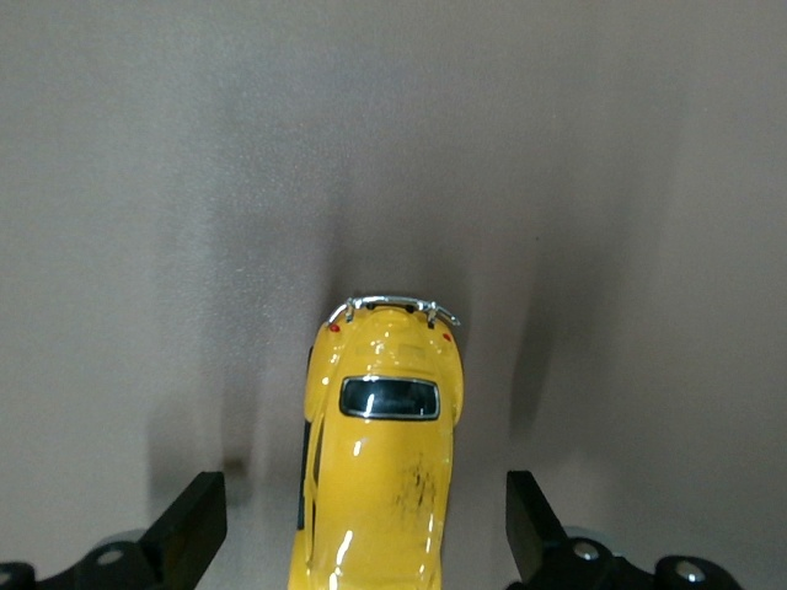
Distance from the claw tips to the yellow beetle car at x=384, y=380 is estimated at 60mm.
